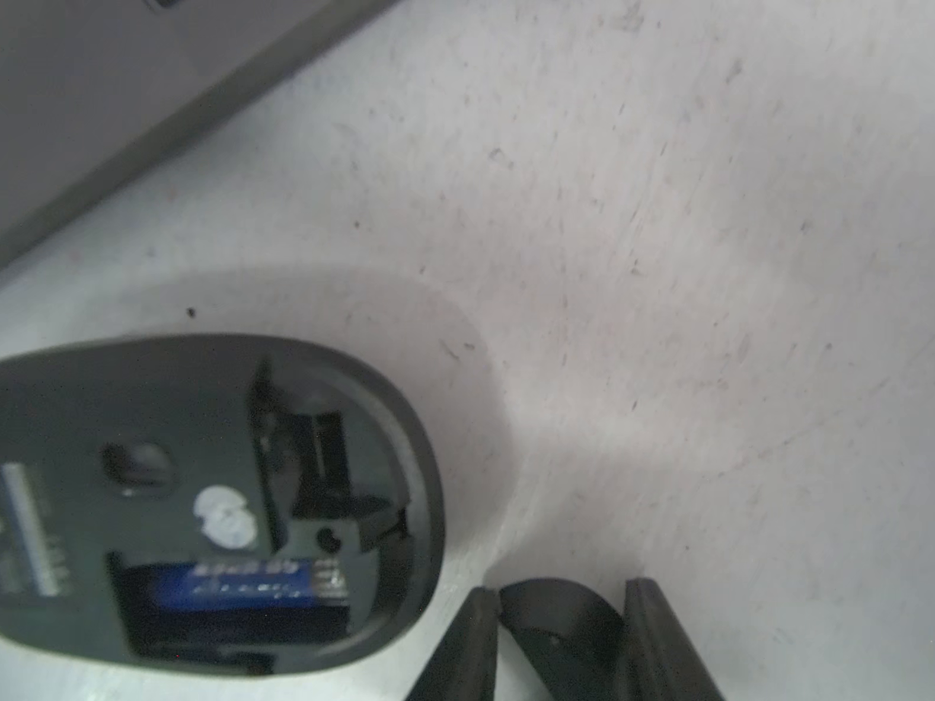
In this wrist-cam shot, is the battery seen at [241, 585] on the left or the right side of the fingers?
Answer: left
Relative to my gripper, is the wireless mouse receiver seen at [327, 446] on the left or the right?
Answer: left
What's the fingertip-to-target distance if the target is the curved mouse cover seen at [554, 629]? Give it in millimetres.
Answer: 11
